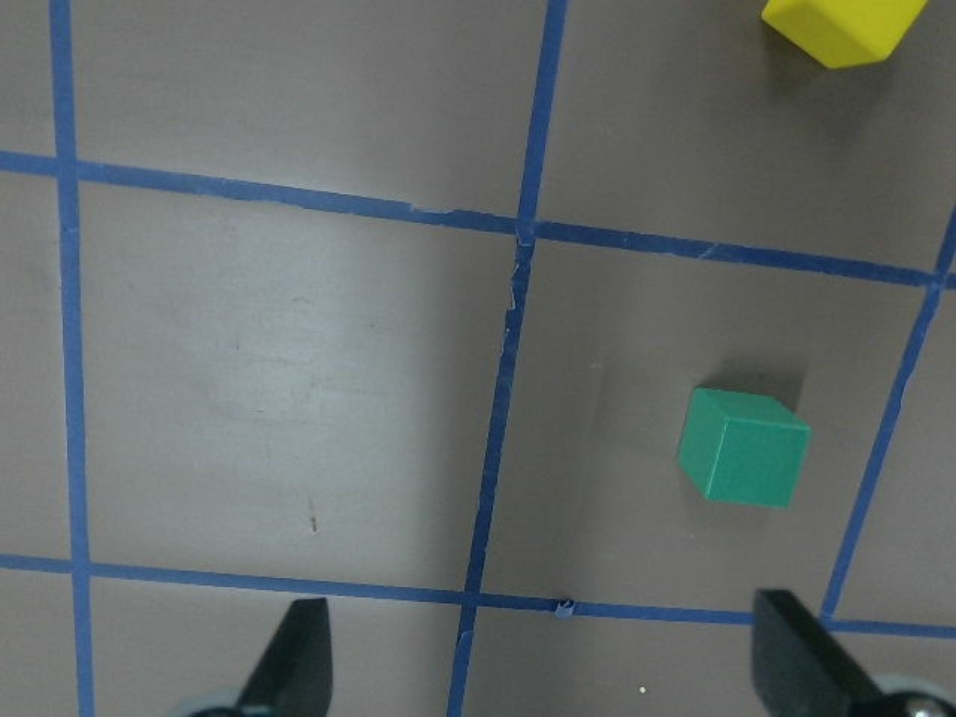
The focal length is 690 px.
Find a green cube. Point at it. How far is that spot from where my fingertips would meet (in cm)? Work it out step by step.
Where the fingertips would meet: pixel (535, 609), depth ~ 16.0 cm
Green cube: pixel (741, 454), depth ~ 37.2 cm
Ahead = object depth - fingertip depth = 37.2 - 16.0 = 21.2 cm
Right of the fingertips ~ 12.7 cm
Down from the fingertips ~ -0.7 cm
Distance = sqrt(ahead**2 + right**2 + down**2) = sqrt(21.2**2 + 12.7**2 + (-0.7)**2) = 24.7 cm
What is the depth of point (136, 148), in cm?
35.5
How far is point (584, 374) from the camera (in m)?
0.406
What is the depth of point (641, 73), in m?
0.358
